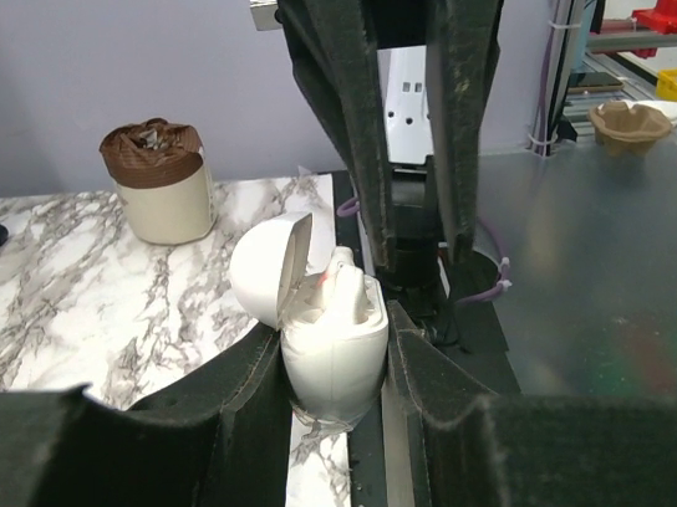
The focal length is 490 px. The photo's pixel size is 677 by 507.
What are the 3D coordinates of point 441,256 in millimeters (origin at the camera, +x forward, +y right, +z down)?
(543, 115, 3)

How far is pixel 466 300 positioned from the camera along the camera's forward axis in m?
0.51

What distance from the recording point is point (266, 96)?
0.70 m

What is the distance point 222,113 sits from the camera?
716 millimetres

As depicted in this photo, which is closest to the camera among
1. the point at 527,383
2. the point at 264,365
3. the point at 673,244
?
the point at 264,365

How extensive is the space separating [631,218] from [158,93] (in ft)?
2.15

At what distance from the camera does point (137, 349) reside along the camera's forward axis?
484mm

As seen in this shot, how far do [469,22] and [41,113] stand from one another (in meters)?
0.77

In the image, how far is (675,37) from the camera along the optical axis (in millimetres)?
1082

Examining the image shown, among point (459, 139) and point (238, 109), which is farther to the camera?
point (238, 109)

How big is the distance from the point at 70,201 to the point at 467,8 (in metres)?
0.74

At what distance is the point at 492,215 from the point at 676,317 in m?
0.23

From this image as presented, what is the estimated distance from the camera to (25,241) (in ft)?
2.10

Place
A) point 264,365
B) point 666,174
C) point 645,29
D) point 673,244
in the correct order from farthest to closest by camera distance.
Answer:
point 645,29 > point 666,174 > point 673,244 > point 264,365

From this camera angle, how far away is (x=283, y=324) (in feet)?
0.37

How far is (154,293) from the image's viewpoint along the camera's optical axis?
1.792 ft

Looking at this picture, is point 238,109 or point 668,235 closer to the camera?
point 668,235

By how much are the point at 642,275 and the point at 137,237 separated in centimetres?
60.1

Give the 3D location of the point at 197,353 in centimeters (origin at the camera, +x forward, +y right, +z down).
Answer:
(47.6, -13.6, 9.7)

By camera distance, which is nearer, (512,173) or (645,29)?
(512,173)

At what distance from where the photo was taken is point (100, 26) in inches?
25.07

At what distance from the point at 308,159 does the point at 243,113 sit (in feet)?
0.39

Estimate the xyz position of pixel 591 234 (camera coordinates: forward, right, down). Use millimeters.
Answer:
(576, 308, -23)
